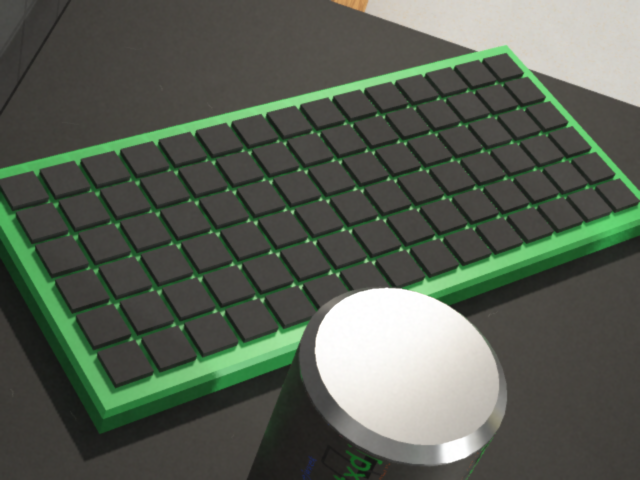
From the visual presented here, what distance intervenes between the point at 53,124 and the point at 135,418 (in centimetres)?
16.3

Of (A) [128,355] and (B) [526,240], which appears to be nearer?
(A) [128,355]

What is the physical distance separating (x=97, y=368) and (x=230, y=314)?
6.0 cm

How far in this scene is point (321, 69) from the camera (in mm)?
675

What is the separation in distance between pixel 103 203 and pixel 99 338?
74mm

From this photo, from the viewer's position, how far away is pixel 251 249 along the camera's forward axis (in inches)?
22.03

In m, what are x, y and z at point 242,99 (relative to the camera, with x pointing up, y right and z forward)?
(0.068, -0.038, 0.646)

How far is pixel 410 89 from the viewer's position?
2.149 ft

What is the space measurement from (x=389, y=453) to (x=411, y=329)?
45mm

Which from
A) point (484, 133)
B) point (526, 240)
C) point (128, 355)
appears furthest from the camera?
point (484, 133)

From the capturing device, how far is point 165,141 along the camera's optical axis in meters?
0.589

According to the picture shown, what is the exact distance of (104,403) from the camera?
0.495 meters

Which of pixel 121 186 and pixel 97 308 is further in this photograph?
pixel 121 186

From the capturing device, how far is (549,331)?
0.594 metres

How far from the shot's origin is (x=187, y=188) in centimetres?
57.8

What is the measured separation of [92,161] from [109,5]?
0.423 ft

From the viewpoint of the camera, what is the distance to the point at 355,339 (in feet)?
1.322

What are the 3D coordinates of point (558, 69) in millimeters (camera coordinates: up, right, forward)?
(246, 344, 1911)

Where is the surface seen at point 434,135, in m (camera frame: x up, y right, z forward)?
(0.050, 0.055, 0.637)

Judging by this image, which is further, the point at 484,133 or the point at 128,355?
the point at 484,133

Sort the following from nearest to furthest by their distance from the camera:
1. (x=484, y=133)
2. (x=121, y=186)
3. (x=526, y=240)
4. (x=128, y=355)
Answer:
(x=128, y=355) < (x=121, y=186) < (x=526, y=240) < (x=484, y=133)

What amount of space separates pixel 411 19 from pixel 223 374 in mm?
1443

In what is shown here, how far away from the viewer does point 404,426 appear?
1.266 feet
